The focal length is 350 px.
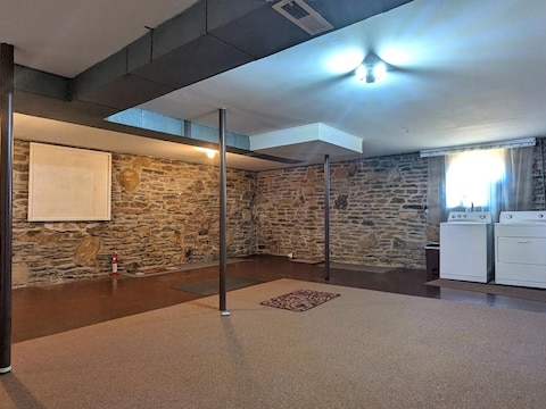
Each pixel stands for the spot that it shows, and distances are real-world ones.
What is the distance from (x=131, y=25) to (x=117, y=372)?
233 centimetres

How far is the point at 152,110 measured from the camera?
14.0 feet

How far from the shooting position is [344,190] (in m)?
7.73

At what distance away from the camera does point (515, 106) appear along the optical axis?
3.83 metres

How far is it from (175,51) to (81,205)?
4.66 m

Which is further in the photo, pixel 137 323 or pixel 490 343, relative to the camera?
pixel 137 323

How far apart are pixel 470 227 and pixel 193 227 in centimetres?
542

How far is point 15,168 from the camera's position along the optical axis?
17.9 ft

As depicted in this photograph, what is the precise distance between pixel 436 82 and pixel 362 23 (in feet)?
4.33

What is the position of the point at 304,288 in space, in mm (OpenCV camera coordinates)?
(464, 1214, 5045)

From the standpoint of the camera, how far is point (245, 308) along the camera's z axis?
4019 millimetres

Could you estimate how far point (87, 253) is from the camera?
610cm

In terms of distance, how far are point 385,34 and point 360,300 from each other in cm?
306

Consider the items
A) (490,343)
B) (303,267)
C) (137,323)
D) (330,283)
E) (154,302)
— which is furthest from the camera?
(303,267)

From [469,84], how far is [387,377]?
2.69 metres

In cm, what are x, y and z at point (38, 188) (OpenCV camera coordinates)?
(-358, -25, 553)

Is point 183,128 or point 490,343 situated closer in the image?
point 490,343

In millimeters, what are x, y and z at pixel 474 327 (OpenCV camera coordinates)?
(1905, 1162, 3190)

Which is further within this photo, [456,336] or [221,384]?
[456,336]

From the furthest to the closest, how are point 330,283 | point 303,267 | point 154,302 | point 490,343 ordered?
1. point 303,267
2. point 330,283
3. point 154,302
4. point 490,343

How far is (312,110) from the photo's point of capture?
4.13 metres

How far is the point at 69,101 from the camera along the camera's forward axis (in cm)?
326

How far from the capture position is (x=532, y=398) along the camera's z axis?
1.97m
